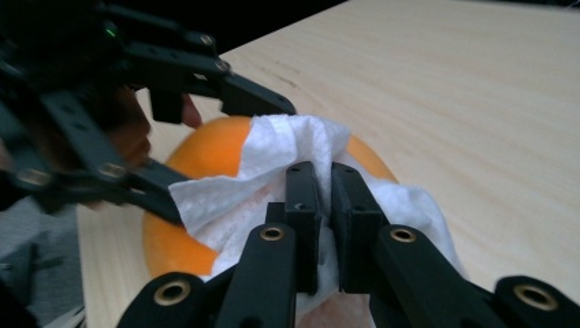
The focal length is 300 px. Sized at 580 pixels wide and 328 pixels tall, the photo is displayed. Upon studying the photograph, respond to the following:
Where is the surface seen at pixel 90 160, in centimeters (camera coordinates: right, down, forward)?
(-7.3, -0.1, 10.9)

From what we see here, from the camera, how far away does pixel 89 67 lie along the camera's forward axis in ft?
0.455

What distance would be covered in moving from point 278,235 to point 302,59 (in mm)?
388

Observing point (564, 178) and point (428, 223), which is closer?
point (428, 223)

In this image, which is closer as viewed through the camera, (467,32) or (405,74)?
(405,74)

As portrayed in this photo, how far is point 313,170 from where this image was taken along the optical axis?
10.0 cm

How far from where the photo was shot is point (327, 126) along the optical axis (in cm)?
11.4

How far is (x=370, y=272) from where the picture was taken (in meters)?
0.075

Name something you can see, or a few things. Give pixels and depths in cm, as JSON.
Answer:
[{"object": "ball", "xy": [205, 155], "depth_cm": 12.2}, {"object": "wipe", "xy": [274, 164], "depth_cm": 9.7}]

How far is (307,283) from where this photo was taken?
0.074 metres

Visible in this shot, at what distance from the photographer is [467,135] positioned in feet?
0.804

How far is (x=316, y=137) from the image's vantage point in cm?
10.9

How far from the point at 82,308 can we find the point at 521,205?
380 millimetres

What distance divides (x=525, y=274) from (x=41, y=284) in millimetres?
1408

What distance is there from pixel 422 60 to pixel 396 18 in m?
0.156

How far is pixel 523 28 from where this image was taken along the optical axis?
0.363 meters

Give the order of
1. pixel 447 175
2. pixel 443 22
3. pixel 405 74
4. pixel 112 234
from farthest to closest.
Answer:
pixel 443 22 → pixel 405 74 → pixel 112 234 → pixel 447 175

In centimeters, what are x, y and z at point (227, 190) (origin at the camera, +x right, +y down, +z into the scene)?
(-2.0, 0.8, 9.4)
